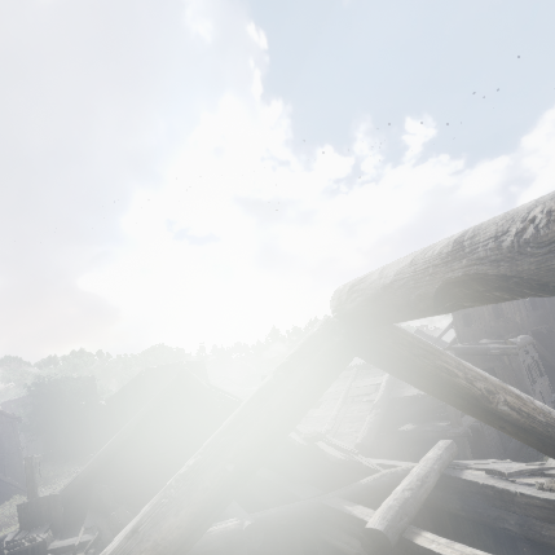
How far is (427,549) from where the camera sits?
536 centimetres

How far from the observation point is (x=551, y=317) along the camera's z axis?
26.3m

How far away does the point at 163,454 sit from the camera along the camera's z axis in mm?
11127

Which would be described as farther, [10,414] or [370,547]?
[10,414]

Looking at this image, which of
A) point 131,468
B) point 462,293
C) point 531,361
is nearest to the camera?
point 462,293

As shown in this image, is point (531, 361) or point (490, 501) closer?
point (490, 501)

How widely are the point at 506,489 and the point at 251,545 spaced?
14.7ft

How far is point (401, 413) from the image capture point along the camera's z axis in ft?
58.0

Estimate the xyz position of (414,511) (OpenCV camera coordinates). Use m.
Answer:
(2.11, 3.70, 6.40)

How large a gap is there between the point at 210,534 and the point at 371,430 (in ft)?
34.0

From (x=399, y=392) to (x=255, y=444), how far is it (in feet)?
53.4

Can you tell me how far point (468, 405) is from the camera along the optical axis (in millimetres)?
3956

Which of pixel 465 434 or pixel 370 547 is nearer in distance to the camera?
pixel 370 547

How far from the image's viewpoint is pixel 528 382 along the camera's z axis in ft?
57.4

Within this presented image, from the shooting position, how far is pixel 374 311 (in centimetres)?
310

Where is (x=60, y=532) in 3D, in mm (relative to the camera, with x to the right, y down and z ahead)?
(-5224, 6157, 8851)

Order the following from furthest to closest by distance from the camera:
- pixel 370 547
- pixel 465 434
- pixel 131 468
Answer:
pixel 465 434, pixel 131 468, pixel 370 547

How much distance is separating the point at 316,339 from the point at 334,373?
31 cm

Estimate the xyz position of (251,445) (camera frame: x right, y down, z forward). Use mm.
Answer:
(-201, 1265, 2955)

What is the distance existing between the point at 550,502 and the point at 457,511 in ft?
6.66

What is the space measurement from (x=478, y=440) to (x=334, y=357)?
58.5 feet

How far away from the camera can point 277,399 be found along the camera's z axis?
3158 mm

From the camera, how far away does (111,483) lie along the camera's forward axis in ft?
34.1
